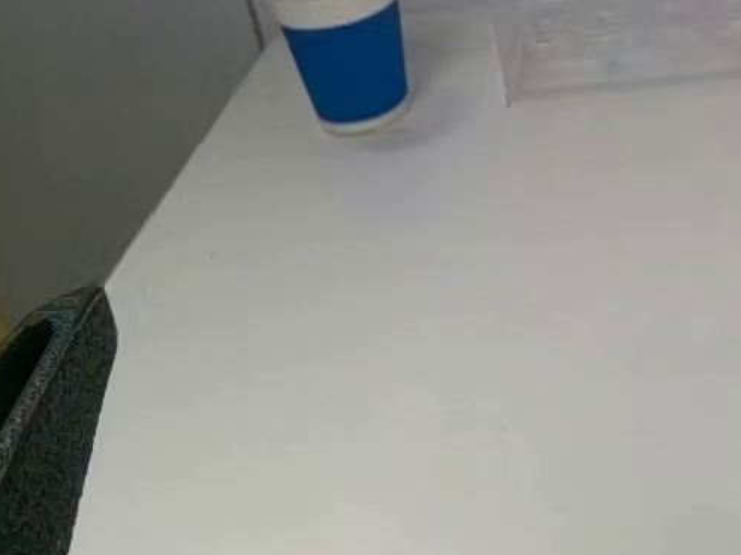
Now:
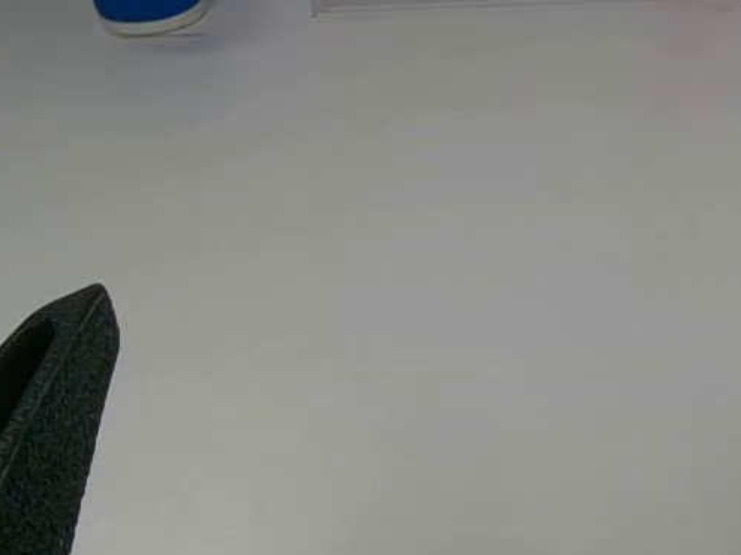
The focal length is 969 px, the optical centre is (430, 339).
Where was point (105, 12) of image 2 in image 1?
[323, 115]
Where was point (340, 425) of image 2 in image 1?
[544, 513]
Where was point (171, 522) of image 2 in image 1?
out of view
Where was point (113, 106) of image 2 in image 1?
[333, 205]
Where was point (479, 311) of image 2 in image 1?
[669, 403]
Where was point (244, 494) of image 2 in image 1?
out of view
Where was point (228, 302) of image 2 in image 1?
[441, 394]
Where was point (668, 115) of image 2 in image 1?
out of view
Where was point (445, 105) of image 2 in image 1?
[634, 194]
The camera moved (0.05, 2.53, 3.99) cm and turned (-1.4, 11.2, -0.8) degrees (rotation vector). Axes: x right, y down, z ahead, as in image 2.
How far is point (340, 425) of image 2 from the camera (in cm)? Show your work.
In image 1: (544, 513)
Lens distortion: small
Without the rotation = (544, 513) rotated by (1.4, -11.2, 0.8) degrees = (352, 488)
Disparity in y = 488 - 425 = 63 px
Pixels from centre = 488 - 339 = 149 px
Depth = (focal length * move down - pixels from centre * move ahead) / disparity = (969 * 2.53 - 149 * 3.99) / 63 = (2451.57 - 594.51) / 63 = 1857.06 / 63 = 29.5 cm
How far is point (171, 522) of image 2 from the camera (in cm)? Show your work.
In image 1: out of view, so can't triangulate
Depth ≈ 26.9 cm
